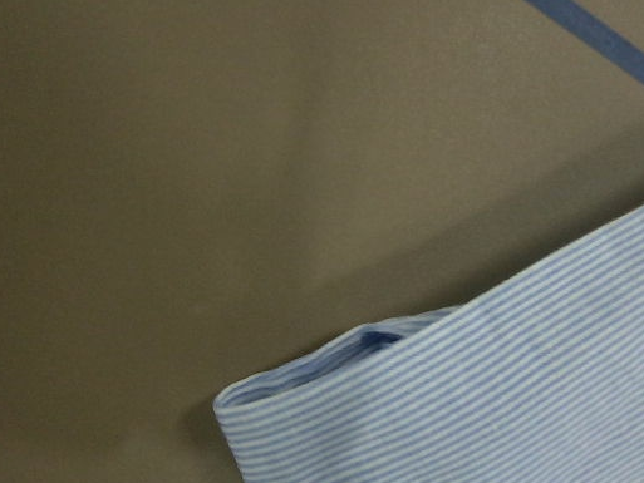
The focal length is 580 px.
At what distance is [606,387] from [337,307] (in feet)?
0.279

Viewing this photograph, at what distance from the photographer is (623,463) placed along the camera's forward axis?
18.6cm

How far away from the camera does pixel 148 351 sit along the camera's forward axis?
15.5 centimetres

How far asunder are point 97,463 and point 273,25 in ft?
0.417

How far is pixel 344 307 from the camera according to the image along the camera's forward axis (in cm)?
17.4

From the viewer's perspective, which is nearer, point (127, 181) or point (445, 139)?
point (127, 181)

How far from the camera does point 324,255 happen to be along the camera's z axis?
0.171 metres

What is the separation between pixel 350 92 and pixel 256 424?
0.318 ft

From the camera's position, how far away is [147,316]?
6.10 inches

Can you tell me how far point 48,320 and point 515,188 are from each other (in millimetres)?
144

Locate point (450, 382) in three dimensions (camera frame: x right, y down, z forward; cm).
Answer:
(3.5, 3.8, 16.1)

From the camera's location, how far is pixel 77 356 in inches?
5.89

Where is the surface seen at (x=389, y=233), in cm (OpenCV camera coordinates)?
(2.1, -0.2, 17.7)

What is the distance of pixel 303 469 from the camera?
157 mm

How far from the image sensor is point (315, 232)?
169 mm

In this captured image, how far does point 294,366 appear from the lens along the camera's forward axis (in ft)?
0.536

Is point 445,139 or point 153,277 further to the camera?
point 445,139

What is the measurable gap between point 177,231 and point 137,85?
40 millimetres

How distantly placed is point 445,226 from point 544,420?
6.4 centimetres

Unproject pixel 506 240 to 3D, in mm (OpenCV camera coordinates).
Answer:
(60, 0, 191)

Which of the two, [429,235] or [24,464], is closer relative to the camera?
[24,464]
